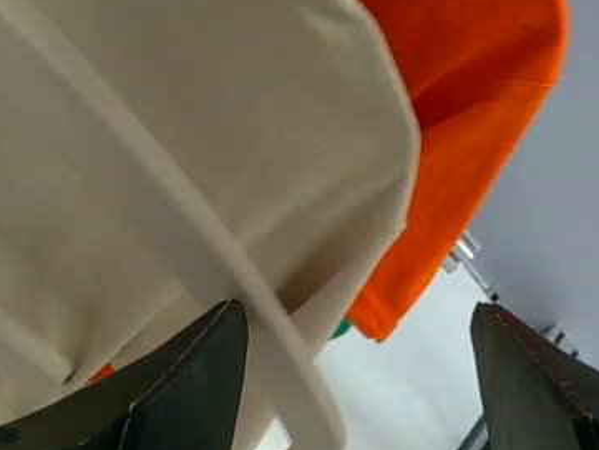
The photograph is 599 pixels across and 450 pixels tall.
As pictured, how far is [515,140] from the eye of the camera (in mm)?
302

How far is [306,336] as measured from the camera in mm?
284

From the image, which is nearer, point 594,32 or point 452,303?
point 594,32

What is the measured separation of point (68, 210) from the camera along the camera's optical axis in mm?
320

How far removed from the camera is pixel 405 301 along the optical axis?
35.8cm

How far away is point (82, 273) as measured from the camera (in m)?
0.336

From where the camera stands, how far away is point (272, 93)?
0.241 m

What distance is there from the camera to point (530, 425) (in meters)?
0.099

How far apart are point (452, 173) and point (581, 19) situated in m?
0.464

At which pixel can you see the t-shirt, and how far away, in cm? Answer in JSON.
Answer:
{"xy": [251, 67], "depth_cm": 24.0}

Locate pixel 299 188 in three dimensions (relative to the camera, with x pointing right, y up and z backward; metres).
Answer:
(0.001, 0.014, -0.255)

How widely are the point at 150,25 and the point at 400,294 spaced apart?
0.627 feet

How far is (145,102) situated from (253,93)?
0.051 m

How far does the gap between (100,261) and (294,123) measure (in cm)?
13.8

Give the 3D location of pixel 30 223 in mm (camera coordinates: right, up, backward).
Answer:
(-132, 1, -334)

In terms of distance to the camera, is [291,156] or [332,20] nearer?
[332,20]

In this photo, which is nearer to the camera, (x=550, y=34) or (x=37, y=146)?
(x=550, y=34)

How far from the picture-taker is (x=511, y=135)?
30.0 cm
